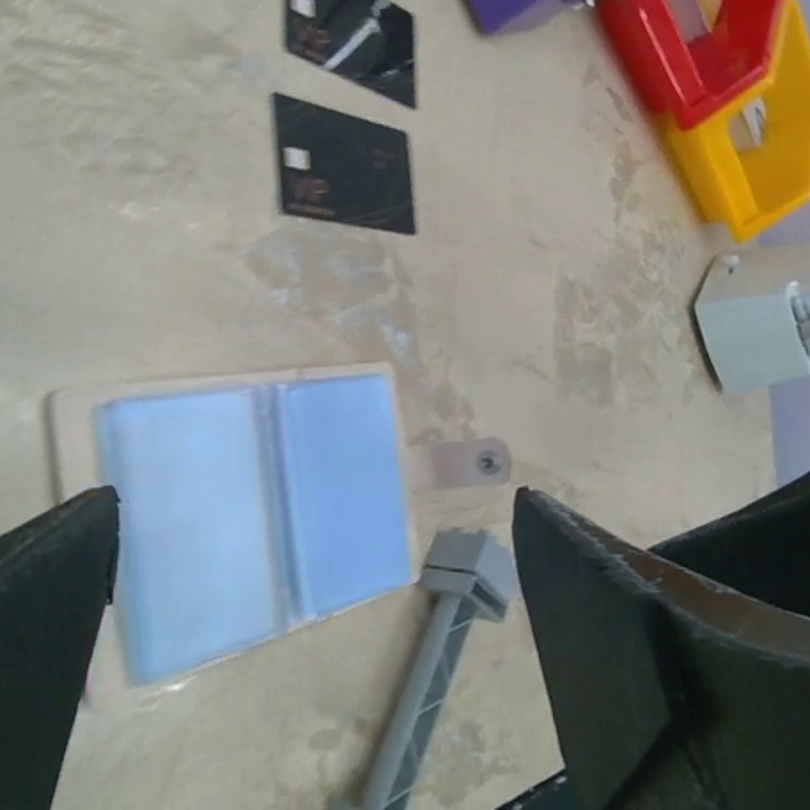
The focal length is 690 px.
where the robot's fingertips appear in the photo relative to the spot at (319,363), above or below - below
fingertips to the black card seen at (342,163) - 212 mm
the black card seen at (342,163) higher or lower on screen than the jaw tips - higher
